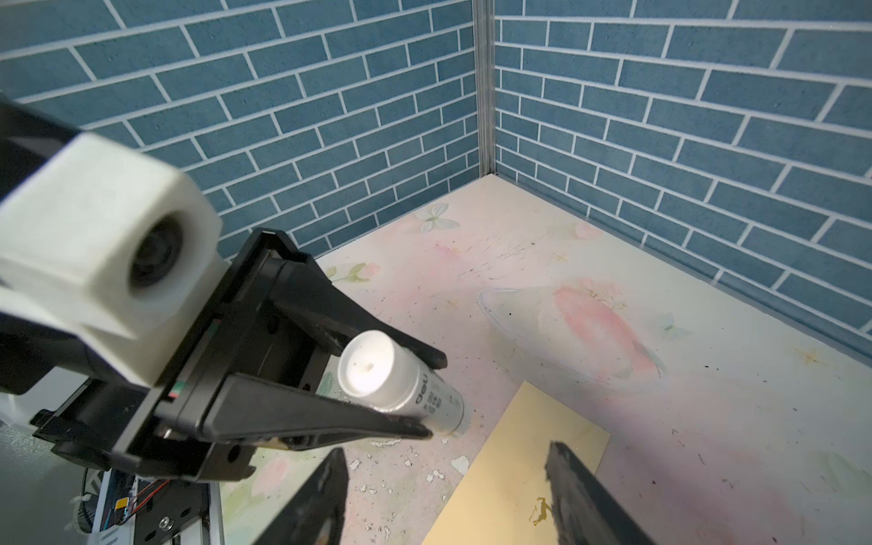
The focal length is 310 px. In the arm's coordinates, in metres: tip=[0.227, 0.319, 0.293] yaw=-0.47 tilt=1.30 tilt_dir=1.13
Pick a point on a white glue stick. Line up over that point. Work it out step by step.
White glue stick: pixel (405, 382)
Going straight down, the gripper lands: below the picture
Gap right in the picture: about -0.012 m
Gap up in the picture: about 0.024 m
Picture right, in the arm's axes = (cos(yaw), sin(yaw)) = (cos(-0.47), sin(-0.47)) = (0.892, -0.453)
Picture up, in the arm's axes = (-sin(yaw), cos(yaw)) = (0.453, 0.892)
Move = gap right * picture right + gap up * picture up = -0.012 * (0.892, -0.453) + 0.024 * (0.453, 0.892) = (0.000, 0.027) m
Goal = tip + move = (0.227, 0.319) + (0.000, 0.027) = (0.227, 0.346) m
Distance to move = sqrt(0.000^2 + 0.027^2) = 0.027 m
Lined up before moving (within 0.02 m)? 0.027 >= 0.02, so no
